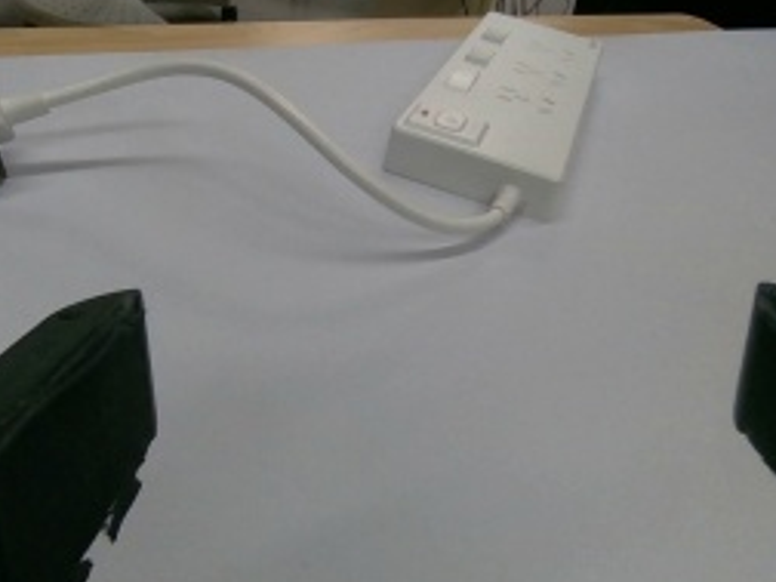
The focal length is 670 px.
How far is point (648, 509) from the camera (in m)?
0.21
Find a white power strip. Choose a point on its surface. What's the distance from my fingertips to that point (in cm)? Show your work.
Where the fingertips would meet: pixel (430, 321), depth ~ 11.4 cm
White power strip: pixel (485, 133), depth ~ 33.3 cm
Ahead = object depth - fingertip depth = 33.3 - 11.4 = 21.9 cm
Right of the fingertips ~ 4.6 cm
Down from the fingertips ~ -7.9 cm
Total distance = sqrt(ahead**2 + right**2 + down**2) = sqrt(21.9**2 + 4.6**2 + (-7.9)**2) = 23.7 cm
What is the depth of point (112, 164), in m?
0.31
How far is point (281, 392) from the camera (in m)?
0.22
